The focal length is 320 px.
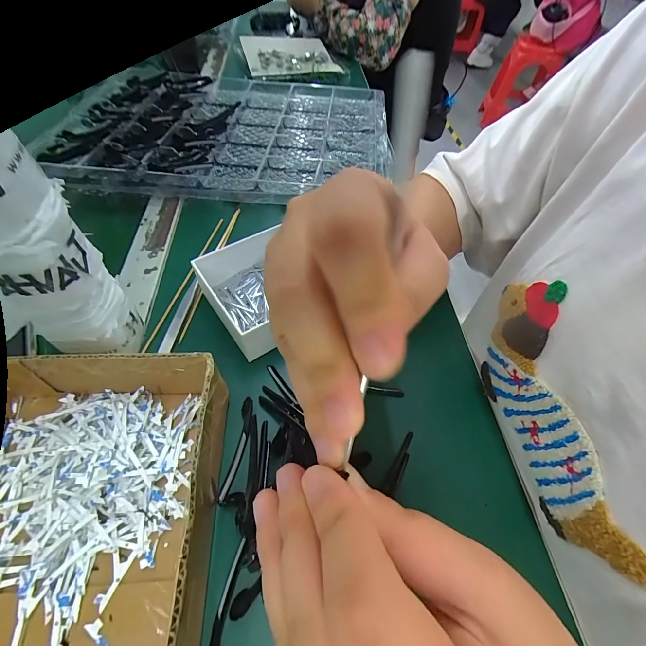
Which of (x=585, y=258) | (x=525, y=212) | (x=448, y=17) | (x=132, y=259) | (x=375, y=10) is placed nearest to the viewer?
(x=585, y=258)

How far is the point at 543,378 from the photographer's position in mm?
205

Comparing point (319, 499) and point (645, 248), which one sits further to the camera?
point (645, 248)

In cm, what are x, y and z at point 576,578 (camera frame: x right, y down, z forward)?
(15.1, 15.2, 19.0)

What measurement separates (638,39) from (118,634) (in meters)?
0.420

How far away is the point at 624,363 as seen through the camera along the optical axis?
6.51 inches

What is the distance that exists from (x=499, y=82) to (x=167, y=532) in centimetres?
287.3

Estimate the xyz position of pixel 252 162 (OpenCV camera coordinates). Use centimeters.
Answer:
(-9.3, -21.4, 42.5)

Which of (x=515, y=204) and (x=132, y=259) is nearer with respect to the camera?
(x=515, y=204)

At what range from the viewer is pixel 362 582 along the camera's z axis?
0.230ft

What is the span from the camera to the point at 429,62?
0.839 m

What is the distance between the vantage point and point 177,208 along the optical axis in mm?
390

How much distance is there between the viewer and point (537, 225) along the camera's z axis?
0.736 feet

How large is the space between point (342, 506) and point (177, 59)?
0.829m

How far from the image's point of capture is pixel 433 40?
2.623ft

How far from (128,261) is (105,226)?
132mm

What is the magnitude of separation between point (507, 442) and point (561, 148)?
0.686 feet

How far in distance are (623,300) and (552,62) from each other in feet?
8.546

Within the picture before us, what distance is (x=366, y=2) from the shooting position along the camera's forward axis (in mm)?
696

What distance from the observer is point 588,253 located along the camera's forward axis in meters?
0.180

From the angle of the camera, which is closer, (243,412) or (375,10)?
(243,412)

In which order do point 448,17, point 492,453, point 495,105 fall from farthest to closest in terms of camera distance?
point 495,105 → point 448,17 → point 492,453

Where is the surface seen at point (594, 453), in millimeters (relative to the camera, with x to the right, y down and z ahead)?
(152, 73, 179)
